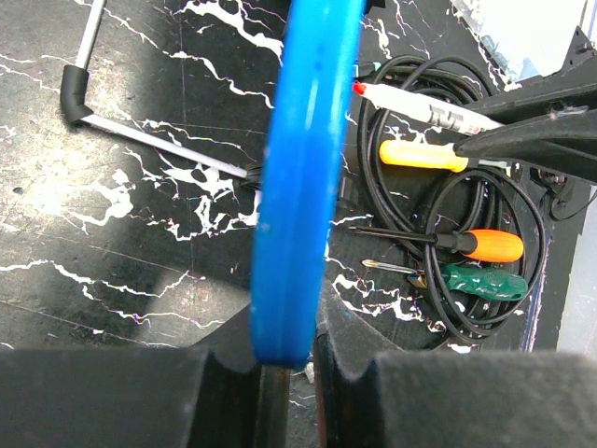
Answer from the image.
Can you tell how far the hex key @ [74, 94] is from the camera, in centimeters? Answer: Around 19.9 centimeters.
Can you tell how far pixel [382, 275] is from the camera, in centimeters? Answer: Around 29.8 centimeters.
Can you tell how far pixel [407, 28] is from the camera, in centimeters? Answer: Around 32.0 centimeters.
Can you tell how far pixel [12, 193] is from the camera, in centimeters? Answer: Around 18.7 centimeters.
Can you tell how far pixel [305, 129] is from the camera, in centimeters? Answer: Around 5.3 centimeters.
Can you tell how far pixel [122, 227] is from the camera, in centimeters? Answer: Around 21.0 centimeters.
